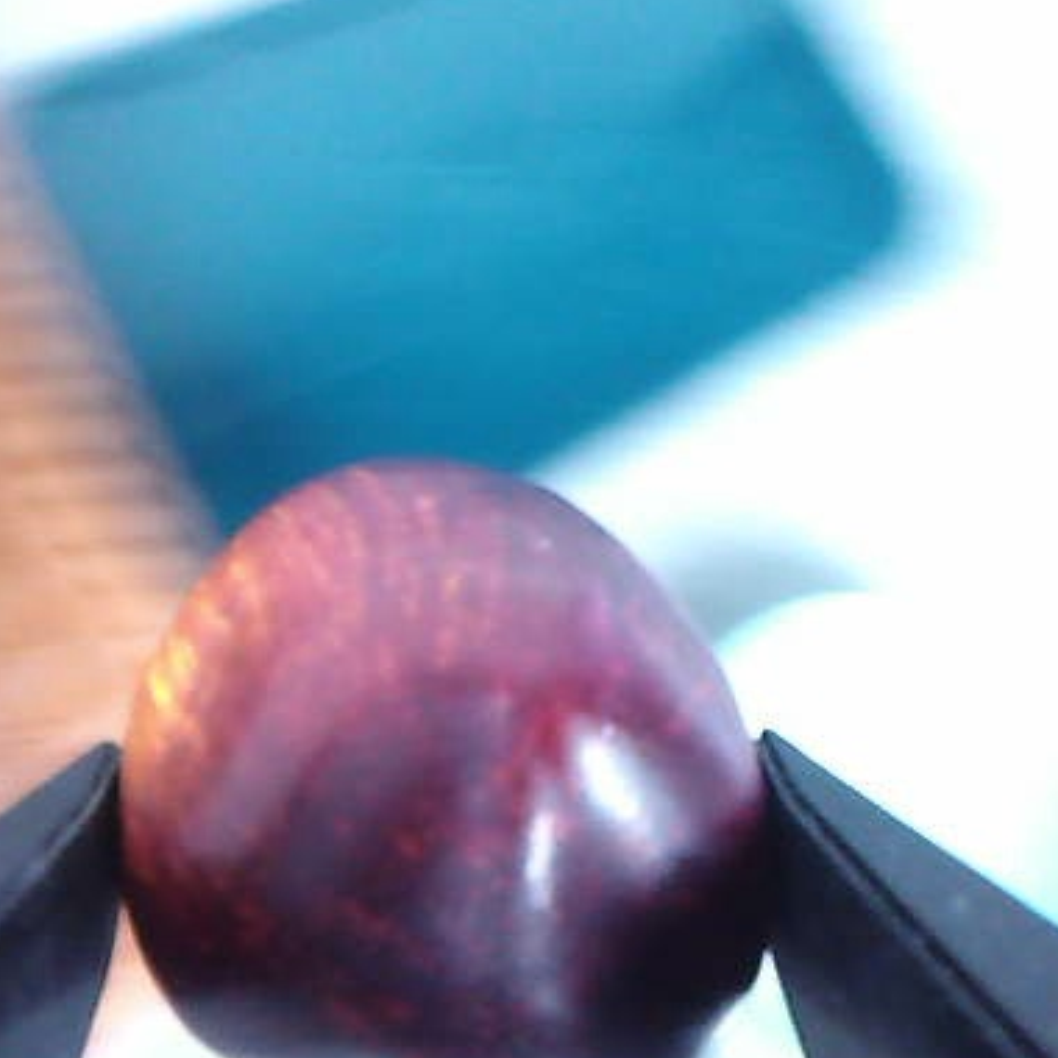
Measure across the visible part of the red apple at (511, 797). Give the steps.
Physical span ~ 5.4 cm
Edges: (123, 797), (764, 797)
Span in the image = 764 - 123 = 641 px
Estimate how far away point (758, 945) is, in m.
0.106
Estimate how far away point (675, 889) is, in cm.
9.6
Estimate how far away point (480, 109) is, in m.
0.369
